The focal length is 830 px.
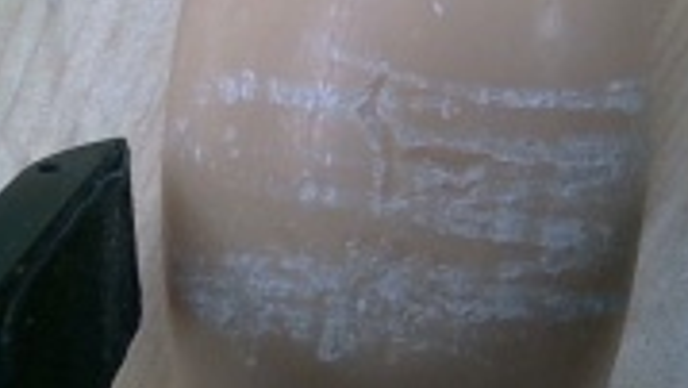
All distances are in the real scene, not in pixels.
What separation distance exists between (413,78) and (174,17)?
0.052m

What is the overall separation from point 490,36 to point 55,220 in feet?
0.140

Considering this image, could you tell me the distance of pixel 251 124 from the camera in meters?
0.077

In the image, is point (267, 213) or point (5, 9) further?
point (5, 9)

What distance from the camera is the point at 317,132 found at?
0.247 ft

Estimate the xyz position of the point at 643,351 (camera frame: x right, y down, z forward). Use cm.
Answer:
(4.3, 2.3, 12.1)

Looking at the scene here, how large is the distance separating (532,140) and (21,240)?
46mm

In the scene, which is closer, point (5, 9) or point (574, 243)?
point (574, 243)

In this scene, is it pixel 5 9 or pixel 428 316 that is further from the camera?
pixel 5 9

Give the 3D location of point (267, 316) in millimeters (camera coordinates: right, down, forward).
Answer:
(-7, 12, 80)

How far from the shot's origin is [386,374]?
0.089m

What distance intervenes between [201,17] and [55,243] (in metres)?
0.025

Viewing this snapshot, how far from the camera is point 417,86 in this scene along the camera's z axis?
2.90 inches

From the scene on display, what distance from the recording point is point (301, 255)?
0.078 m

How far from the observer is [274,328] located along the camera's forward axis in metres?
0.080

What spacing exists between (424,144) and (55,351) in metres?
0.037

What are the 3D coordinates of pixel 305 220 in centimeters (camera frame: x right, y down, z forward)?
(-0.4, 0.2, 7.7)

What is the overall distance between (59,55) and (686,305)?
0.313ft

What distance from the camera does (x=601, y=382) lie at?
87 mm

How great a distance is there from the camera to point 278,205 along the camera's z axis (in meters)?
0.078

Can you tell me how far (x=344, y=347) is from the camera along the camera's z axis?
0.081 metres
